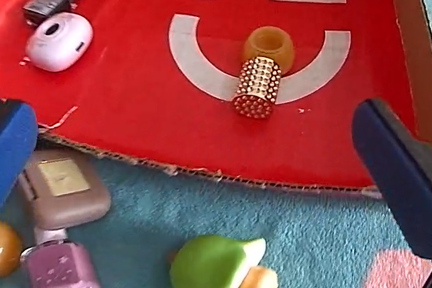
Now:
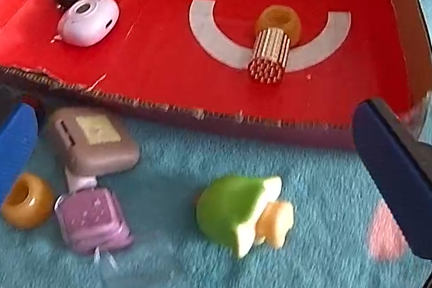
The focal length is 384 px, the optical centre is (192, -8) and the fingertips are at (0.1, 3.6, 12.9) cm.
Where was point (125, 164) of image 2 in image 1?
[95, 214]
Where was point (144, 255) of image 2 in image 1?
out of view
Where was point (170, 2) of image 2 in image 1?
[149, 18]
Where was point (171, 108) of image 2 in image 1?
[141, 161]
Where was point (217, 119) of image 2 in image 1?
[193, 175]
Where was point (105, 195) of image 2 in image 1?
[72, 251]
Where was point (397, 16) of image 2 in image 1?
[403, 39]
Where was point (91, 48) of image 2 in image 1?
[61, 74]
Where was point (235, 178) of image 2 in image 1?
[213, 238]
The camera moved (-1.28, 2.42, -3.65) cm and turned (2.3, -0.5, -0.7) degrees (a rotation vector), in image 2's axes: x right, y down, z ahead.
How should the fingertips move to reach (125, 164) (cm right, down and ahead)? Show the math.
Match in image 1: (95, 214)
Lens distortion: too large to triangulate
Estimated depth ≈ 20.9 cm
Right of the camera ≈ -4.0 cm
Down from the camera ≈ 10.2 cm
Offset = (right, down, depth) - fingertips = (-4.0, 10.2, 20.9) - (0.1, 3.6, 12.9) = (-4.1, 6.6, 8.0) cm
Would closing now pinch that exact spot? no
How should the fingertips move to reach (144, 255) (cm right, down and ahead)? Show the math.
Match in image 1: out of view, so can't triangulate
Estimated depth ≈ 16.8 cm
Right of the camera ≈ -2.6 cm
Down from the camera ≈ 14.0 cm
Offset = (right, down, depth) - fingertips = (-2.6, 14.0, 16.8) - (0.1, 3.6, 12.9) = (-2.7, 10.4, 3.9) cm
Would closing now pinch that exact spot? no
